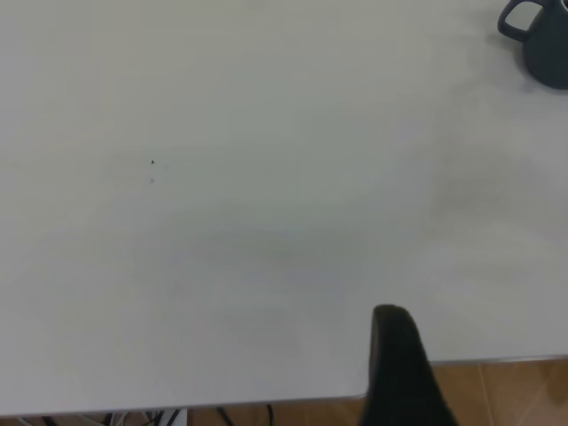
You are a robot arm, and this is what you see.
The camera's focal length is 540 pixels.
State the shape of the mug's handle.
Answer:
A curved loop
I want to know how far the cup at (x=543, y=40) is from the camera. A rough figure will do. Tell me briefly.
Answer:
Relative to the camera, the cup at (x=543, y=40) sits at a depth of 54 cm.
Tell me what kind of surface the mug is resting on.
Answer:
It is resting on a smooth white tabletop.
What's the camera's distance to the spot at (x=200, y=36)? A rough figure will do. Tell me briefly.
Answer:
From the viewpoint of this photo, the spot at (x=200, y=36) is 62 cm away.
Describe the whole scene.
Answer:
A mostly bare white tabletop is seen from above, with a dark mug partly in view at the top right corner. A dark, blurry gripper finger reaches in from the bottom edge. Beyond the table's edge there is a brown floor, with some cables at the lower left.
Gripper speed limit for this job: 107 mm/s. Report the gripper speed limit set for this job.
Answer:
107 mm/s
